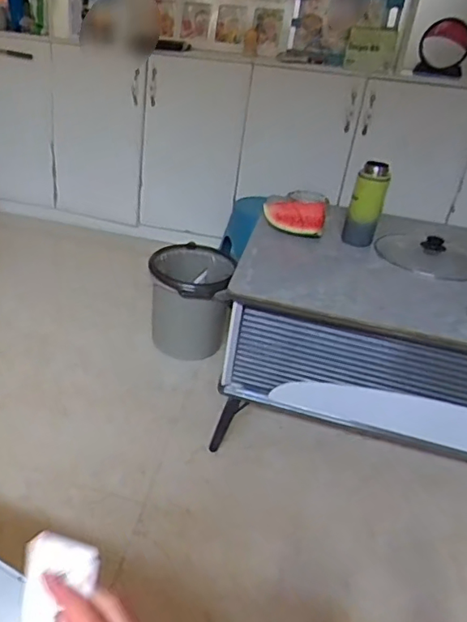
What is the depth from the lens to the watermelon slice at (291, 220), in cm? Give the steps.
Edges: (263, 214), (326, 217)
Physical size parallel to the image plane ≈ 15.8 cm
Size in pixels = √((326 - 263)² + (217 - 214)²) = 63 px
Focal length ≈ 550 px
Distance = focal length × physical size / size in pixels = 550 × 15.8 / 63 = 137.9 cm
